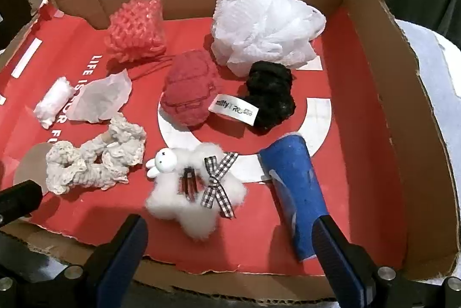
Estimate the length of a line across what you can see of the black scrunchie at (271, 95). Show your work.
Actual size: about 4.5 cm
Opposite edges: (264, 61), (271, 128)
Size in the image = sqrt((271 - 264)^2 + (128 - 61)^2) = 67 px
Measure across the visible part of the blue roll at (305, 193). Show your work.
Actual size: about 2.5 cm
Opposite edges: (280, 203), (320, 188)
Size in the image = sqrt((320 - 280)^2 + (203 - 188)^2) = 43 px
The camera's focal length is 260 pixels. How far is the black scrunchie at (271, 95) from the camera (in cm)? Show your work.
Depth = focal length * actual size / size in the image = 260 * 4.5 / 67 = 17.5 cm
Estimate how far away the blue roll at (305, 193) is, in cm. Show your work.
Depth = focal length * actual size / size in the image = 260 * 2.5 / 43 = 15.1 cm
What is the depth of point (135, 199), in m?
0.17
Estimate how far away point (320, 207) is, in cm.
13.9
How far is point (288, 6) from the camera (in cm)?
17.0
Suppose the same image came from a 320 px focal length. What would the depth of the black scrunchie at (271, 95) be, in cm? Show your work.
Depth = focal length * actual size / size in the image = 320 * 4.5 / 67 = 21.5 cm
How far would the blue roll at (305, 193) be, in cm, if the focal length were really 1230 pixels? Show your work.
Depth = focal length * actual size / size in the image = 1230 * 2.5 / 43 = 71.5 cm
